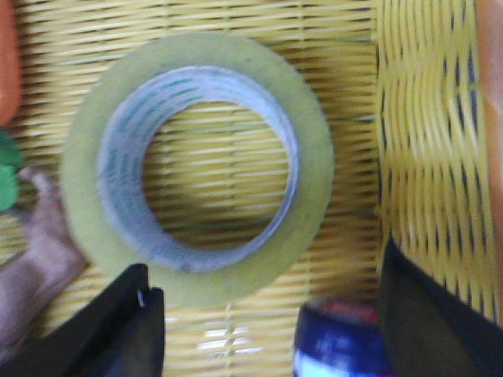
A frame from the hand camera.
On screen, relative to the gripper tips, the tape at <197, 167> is higher.
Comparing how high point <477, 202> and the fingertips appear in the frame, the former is higher.
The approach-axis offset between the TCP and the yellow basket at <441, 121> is 0.090 metres.
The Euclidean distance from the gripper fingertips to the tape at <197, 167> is 0.134 metres.
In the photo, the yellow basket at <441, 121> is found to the right of the gripper.
